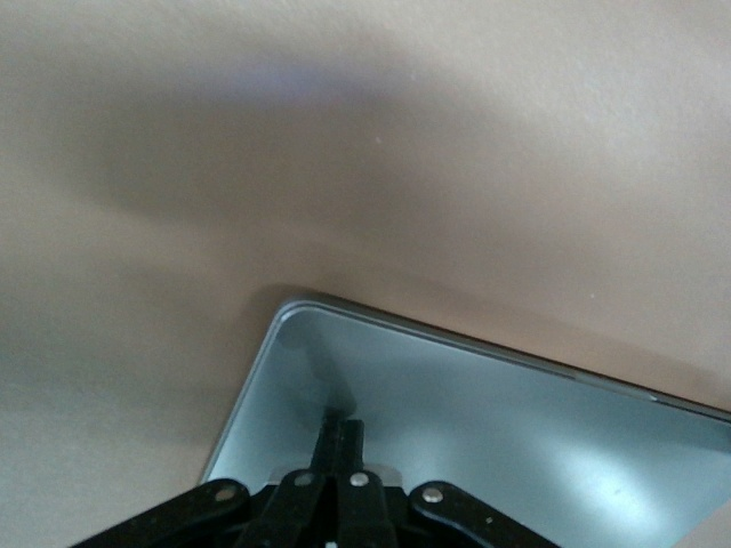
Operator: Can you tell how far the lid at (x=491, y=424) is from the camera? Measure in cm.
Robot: 18.9 cm
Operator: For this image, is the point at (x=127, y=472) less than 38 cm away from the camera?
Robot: yes
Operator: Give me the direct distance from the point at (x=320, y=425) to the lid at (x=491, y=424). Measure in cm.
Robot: 7.5 cm
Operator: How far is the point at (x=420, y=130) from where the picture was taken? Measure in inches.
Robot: 4.9 in
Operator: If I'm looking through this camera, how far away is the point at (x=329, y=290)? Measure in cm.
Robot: 14.4 cm
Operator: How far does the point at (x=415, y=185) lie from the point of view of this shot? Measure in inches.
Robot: 5.2 in
